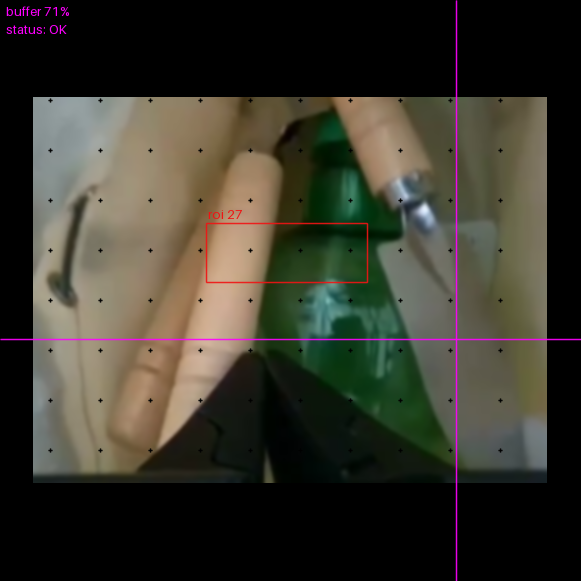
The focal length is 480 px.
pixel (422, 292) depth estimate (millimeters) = 131
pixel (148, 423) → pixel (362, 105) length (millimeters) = 93
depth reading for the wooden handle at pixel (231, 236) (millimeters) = 120
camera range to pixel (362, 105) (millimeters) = 122
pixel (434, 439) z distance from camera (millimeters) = 132
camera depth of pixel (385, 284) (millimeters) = 128
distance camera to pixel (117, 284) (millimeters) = 114
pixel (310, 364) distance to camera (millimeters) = 125
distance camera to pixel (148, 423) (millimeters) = 108
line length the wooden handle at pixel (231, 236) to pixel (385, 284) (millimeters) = 42
